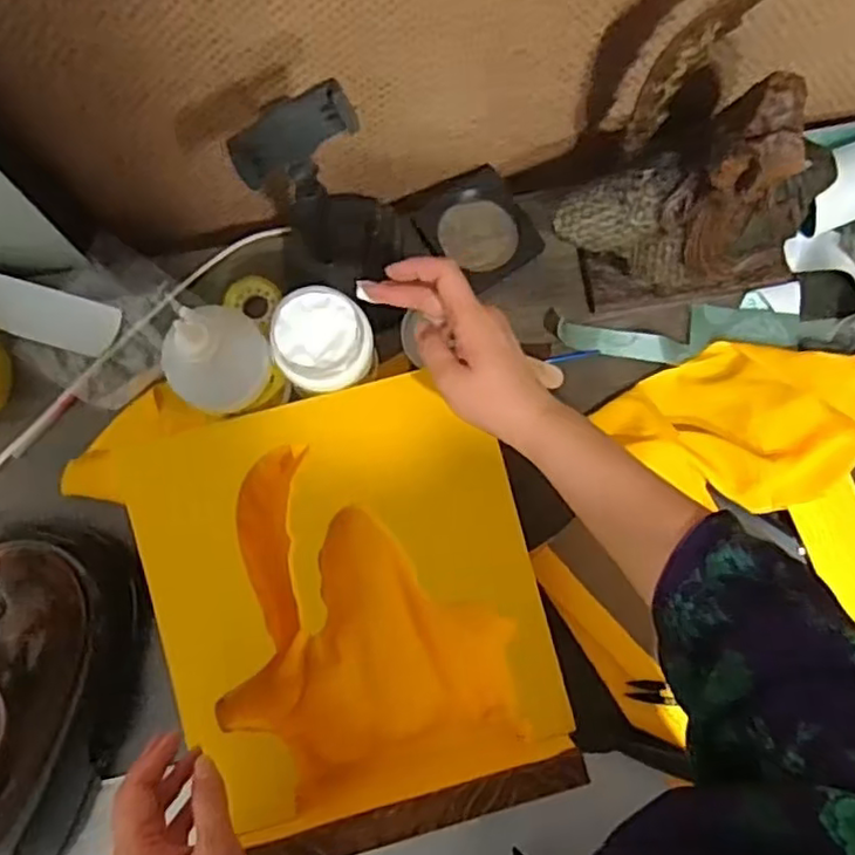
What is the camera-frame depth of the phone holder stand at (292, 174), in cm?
55.1
